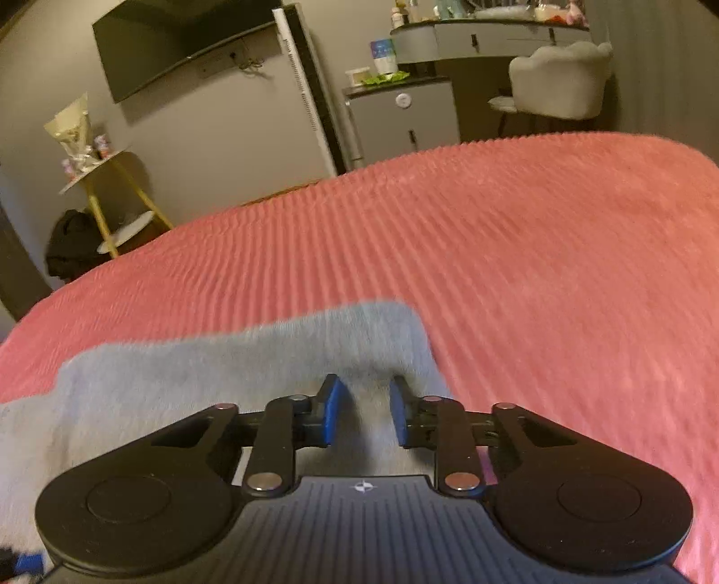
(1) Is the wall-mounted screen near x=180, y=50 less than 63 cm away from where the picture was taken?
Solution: no
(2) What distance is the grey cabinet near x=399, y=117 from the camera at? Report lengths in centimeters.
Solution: 113.0 cm
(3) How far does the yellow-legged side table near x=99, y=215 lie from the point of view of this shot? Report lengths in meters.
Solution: 1.206 m
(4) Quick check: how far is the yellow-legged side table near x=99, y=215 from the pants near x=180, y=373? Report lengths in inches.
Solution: 64.6 in
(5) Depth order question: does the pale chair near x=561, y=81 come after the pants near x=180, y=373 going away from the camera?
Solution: yes
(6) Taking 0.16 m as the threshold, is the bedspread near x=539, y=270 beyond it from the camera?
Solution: yes
